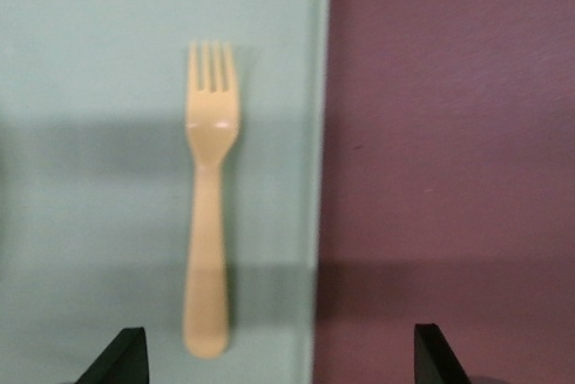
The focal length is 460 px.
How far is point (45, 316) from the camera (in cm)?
24.0
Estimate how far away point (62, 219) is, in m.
0.23
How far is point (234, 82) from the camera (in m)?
0.22
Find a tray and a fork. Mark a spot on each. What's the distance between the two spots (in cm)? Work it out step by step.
Tray: at (73, 60), depth: about 22.2 cm
Fork: at (210, 201), depth: about 22.3 cm
Difference across the image: about 9.7 cm
Depth difference = 22.3 - 22.2 = 0.1 cm
Total distance = sqrt(difference across the image^2 + depth difference^2) = sqrt(9.7^2 + 0.1^2) = 9.7 cm
